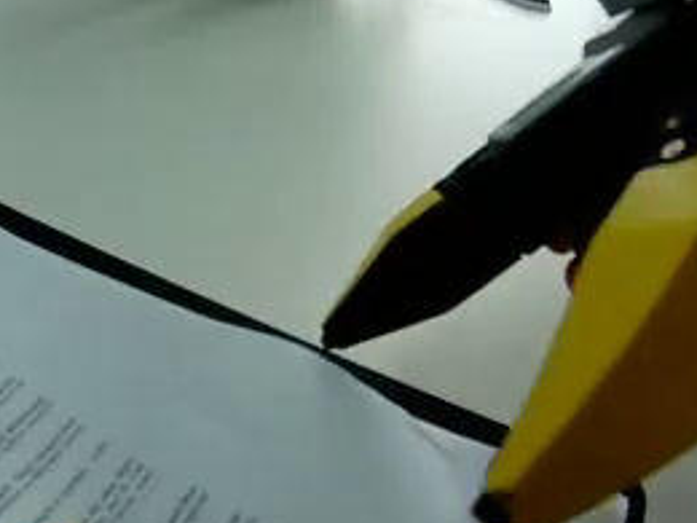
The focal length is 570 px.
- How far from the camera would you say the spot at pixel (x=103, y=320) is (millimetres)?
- 169 mm.
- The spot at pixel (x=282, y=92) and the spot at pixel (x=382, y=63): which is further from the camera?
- The spot at pixel (x=382, y=63).
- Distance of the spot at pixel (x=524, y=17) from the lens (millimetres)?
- 636 mm.
